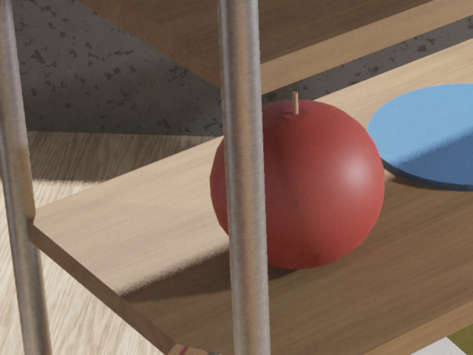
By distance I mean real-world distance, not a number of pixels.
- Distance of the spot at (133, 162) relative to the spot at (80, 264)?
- 16 inches
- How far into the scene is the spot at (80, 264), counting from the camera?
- 31 inches
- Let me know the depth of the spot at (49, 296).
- 41 inches
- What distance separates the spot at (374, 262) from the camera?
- 30 inches
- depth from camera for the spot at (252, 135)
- 24 inches
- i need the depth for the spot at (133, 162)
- 46 inches
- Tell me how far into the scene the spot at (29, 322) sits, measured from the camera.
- 33 inches
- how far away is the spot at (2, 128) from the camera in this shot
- 31 inches
